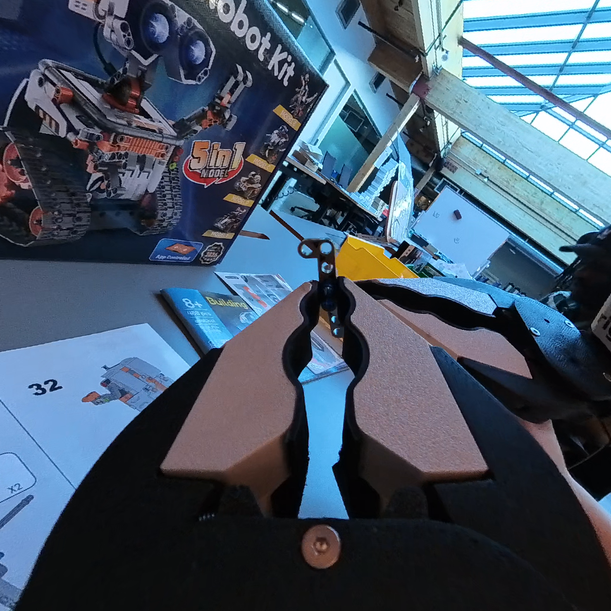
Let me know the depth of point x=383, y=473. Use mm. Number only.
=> 67
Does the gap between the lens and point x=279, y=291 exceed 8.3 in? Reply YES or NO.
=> YES.
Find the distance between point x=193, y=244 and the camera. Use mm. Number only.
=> 342
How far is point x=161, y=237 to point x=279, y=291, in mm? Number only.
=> 175
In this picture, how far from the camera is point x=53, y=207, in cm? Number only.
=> 22.5
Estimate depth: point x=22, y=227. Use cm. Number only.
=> 22.1
